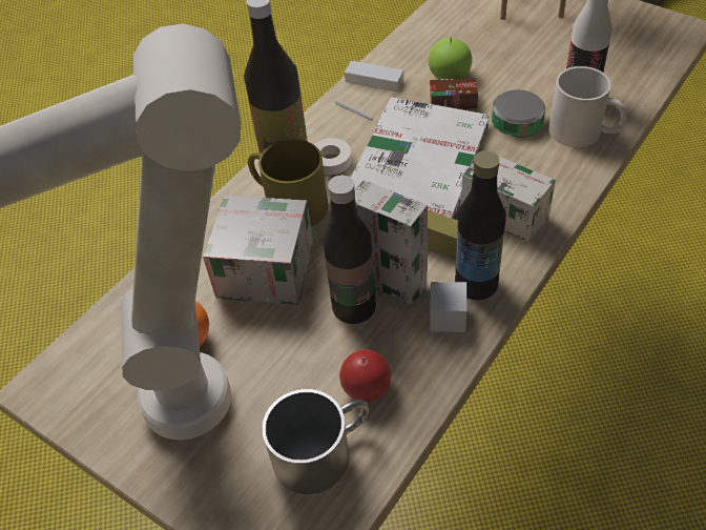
Operator: Guess how far the cube at 448,307 is from the lens. Answer in feet. Leave out the unit.
Robot: 3.4
Operator: What's the camera's distance to the spot at 583,34? Answer in feet. Leave out the unit.
Robot: 4.1
Operator: Checking: how far is the box at 454,93 from my camera right now? Answer in feet. Leave out the unit.
Robot: 4.4
Operator: The spot at 604,222 — depth? Answer in feet. Leave out the unit.
Robot: 7.8
Operator: Where along the depth axis is the spot at 291,110, counting from the camera? Answer in feet. Leave out the unit.
Robot: 3.8
Operator: How far is the block at 374,76 from where the picture was taken? Answer in feet. Leave out the unit.
Robot: 4.6
Operator: Find the distance between the spot at 664,117 and the camera. Answer in feet. Leave out the unit.
Robot: 8.7
Operator: Is the spot at 210,379 farther from the camera than the spot at 12,217? Yes or no?
Robot: No
